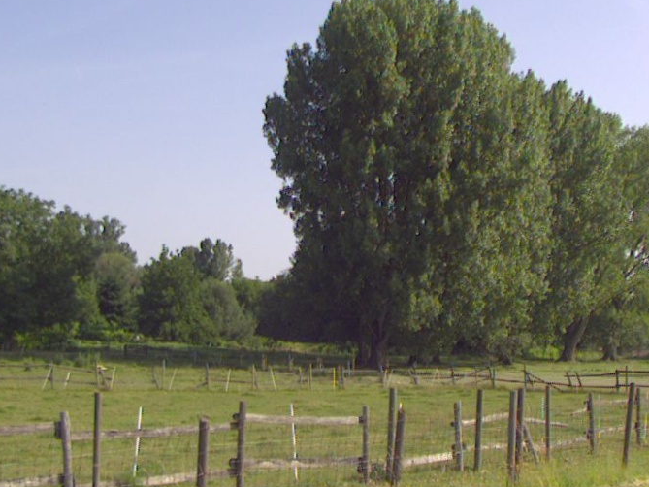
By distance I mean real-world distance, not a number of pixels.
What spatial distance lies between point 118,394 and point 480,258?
41.8 metres

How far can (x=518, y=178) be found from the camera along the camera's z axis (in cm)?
8014

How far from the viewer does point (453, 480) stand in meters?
16.4

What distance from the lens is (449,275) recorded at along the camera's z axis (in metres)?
79.2

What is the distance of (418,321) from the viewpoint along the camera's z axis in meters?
78.1

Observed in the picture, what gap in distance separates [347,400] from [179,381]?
14847 millimetres

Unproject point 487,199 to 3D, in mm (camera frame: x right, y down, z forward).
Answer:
(12998, -3224, 80009)

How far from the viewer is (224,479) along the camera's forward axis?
16.3m

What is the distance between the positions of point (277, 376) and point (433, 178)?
22.9 m

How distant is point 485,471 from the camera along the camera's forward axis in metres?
17.9

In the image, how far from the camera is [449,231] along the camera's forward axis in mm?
79040

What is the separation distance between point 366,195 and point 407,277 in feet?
23.9

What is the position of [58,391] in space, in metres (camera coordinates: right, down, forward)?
(-13.16, 7.00, 46.31)

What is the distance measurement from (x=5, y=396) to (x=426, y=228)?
4378 cm

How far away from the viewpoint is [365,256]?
79774 millimetres

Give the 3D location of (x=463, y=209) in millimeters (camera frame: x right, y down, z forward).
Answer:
(11028, -2494, 79984)

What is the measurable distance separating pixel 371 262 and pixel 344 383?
2548 cm

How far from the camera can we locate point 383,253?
77.9 meters
